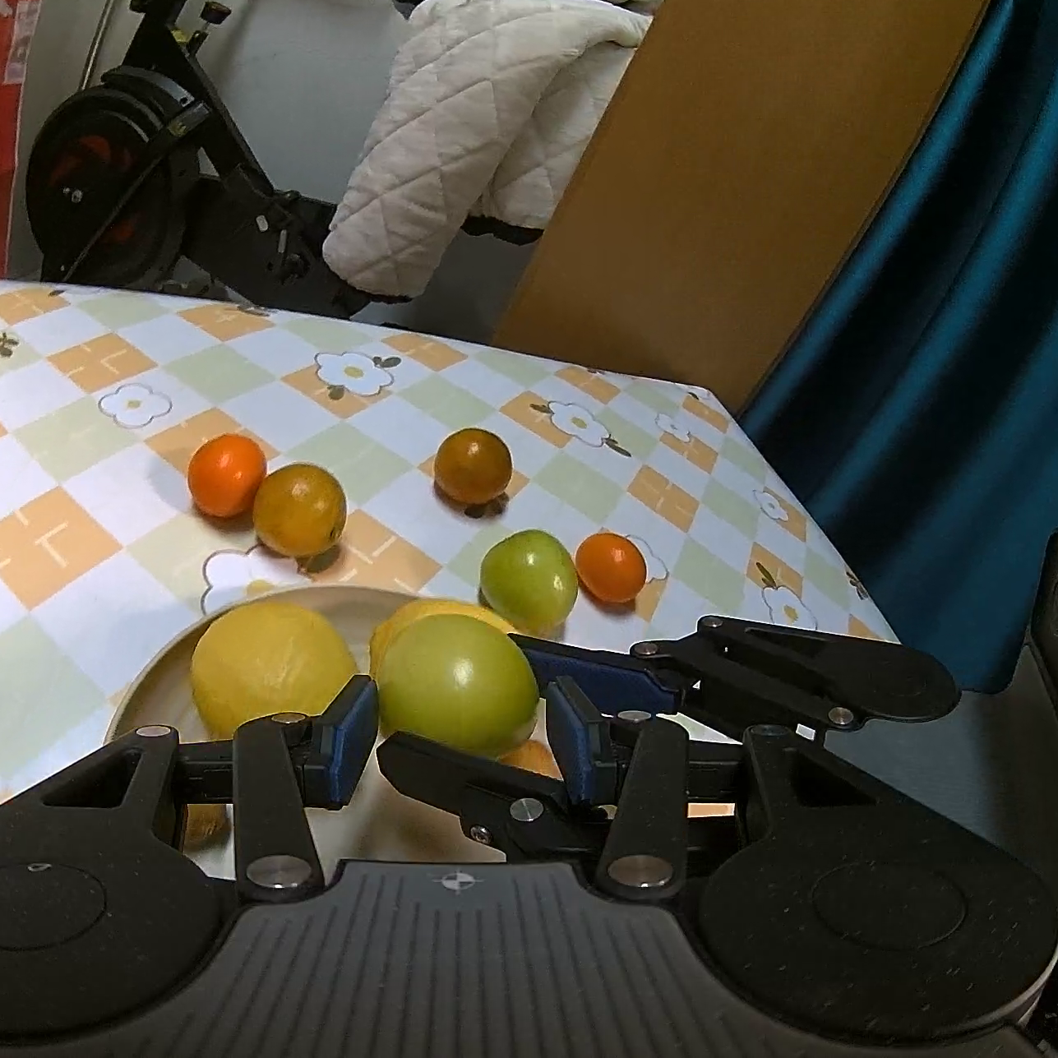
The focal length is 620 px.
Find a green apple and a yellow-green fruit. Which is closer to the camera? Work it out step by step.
Green apple: pixel (525, 577), depth ≈ 28.5 cm
Yellow-green fruit: pixel (265, 658), depth ≈ 17.7 cm
Comparison: 17.7 < 28.5
Closer to the camera: yellow-green fruit
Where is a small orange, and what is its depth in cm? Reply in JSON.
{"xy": [224, 473], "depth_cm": 26.6}
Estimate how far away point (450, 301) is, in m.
1.22
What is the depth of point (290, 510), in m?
0.26
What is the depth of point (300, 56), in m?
0.95
